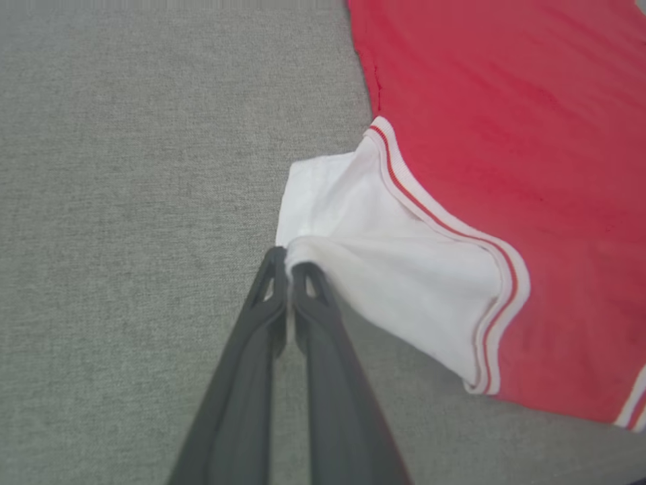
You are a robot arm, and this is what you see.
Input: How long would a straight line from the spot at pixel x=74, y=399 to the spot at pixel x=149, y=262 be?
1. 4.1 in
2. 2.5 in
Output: 2.
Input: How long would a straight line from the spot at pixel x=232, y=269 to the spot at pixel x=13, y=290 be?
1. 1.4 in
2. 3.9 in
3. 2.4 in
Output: 2.
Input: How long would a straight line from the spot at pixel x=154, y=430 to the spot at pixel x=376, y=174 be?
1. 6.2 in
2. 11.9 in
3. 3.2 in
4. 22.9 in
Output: 1.
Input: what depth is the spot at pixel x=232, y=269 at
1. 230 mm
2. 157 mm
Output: 2.
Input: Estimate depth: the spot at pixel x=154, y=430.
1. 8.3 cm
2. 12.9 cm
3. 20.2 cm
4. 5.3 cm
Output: 2.
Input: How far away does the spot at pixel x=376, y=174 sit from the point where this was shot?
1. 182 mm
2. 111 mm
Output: 1.
